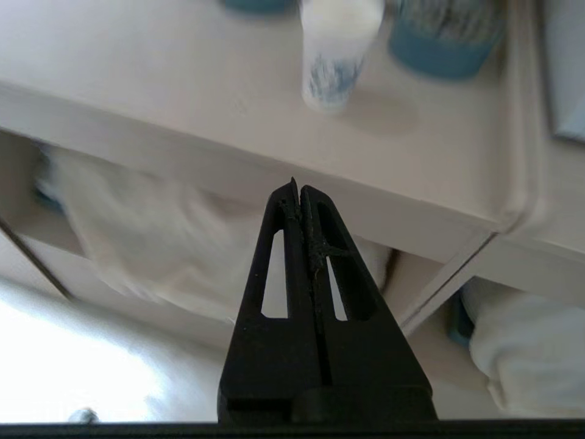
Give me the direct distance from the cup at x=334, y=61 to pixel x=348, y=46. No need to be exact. approx. 19 millimetres
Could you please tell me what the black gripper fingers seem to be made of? Probably black plastic
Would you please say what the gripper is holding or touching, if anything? The gripper doesn't appear to be holding anything.
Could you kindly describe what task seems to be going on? The gripper seems to be hovering near a pale surface with items on it, but the exact task isn't clear.
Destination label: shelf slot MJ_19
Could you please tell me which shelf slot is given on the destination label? The destination label gives shelf slot MJ_19.
